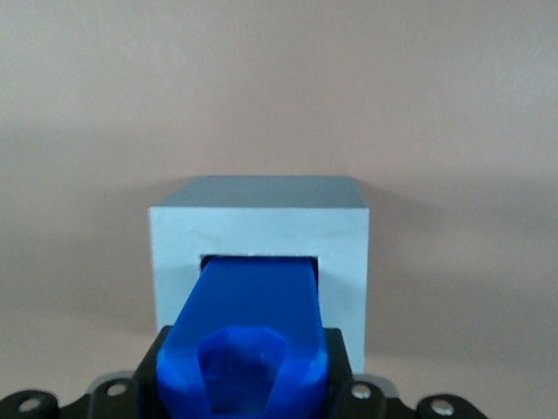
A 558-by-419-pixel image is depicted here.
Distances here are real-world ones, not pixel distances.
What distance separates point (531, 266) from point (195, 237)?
19.9 centimetres

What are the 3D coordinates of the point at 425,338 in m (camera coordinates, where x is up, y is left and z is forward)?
(-0.078, -0.089, 0.275)

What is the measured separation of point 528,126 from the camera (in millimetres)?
244

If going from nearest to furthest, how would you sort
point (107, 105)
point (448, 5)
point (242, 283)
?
1. point (242, 283)
2. point (448, 5)
3. point (107, 105)

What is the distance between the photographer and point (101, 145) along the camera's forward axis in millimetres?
257

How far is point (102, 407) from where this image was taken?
102 millimetres

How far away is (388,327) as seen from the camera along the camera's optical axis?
274mm

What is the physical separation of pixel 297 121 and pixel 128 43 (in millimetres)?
102

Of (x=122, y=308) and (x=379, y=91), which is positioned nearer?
(x=379, y=91)

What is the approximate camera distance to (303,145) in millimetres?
252

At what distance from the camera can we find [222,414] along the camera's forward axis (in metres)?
0.120

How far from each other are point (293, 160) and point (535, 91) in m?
0.138

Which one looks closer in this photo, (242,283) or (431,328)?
(242,283)

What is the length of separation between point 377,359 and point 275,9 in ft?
0.699

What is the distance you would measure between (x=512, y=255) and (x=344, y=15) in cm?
16.7

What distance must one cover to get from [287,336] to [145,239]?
0.527 feet

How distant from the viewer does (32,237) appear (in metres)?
0.271

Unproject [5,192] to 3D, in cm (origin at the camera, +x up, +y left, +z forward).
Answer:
(1.0, 16.1, 26.6)

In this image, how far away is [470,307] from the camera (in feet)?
0.884

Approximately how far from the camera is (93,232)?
269 millimetres

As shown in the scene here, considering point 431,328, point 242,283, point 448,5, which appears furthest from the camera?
point 431,328

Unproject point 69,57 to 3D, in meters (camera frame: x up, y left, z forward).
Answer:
(0.084, 0.116, 0.246)

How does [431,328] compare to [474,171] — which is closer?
[474,171]
